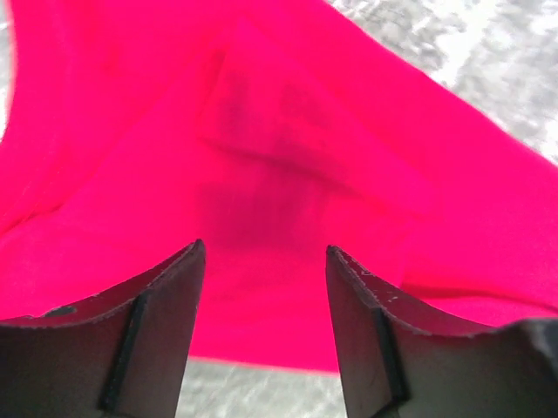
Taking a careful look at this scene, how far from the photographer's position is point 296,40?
175 mm

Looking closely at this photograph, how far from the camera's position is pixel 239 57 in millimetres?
168

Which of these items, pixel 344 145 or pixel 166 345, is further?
pixel 344 145

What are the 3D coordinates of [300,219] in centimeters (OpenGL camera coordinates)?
(1.4, -0.5, -21.5)

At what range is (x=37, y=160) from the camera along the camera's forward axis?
0.165 meters

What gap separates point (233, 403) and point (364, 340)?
23.9cm

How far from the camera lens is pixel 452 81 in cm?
21.3

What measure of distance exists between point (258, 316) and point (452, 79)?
0.199m

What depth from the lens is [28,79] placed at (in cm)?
15.3

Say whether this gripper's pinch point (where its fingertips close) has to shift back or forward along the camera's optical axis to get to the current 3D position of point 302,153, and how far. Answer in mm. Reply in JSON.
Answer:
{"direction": "forward", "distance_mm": 46}

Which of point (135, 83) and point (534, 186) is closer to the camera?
point (135, 83)

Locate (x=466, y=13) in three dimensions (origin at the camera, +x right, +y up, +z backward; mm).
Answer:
(110, 116, -198)

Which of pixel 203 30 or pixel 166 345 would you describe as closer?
pixel 166 345

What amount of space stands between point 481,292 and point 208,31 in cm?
28.6

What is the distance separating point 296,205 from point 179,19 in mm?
116

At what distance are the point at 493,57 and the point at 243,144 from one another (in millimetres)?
171

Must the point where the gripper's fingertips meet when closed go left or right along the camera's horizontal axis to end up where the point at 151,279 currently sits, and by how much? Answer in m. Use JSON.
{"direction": "left", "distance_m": 0.031}

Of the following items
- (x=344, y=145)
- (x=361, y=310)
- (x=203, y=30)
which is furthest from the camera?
(x=344, y=145)

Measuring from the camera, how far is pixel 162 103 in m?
0.170

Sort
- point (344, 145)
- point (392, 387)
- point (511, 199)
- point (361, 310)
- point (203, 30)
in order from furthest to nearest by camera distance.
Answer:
1. point (511, 199)
2. point (344, 145)
3. point (203, 30)
4. point (361, 310)
5. point (392, 387)

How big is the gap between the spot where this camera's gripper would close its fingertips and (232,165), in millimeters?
62

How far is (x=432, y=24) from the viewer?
0.195m

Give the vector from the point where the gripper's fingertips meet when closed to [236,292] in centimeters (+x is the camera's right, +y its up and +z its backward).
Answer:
(-2.0, -3.4, -7.0)

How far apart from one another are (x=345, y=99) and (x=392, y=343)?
16.0 centimetres

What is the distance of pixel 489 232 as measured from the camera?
0.886ft

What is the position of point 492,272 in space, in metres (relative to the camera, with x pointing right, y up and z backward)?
(0.180, -0.051, -0.283)

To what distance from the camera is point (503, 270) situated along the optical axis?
11.24 inches
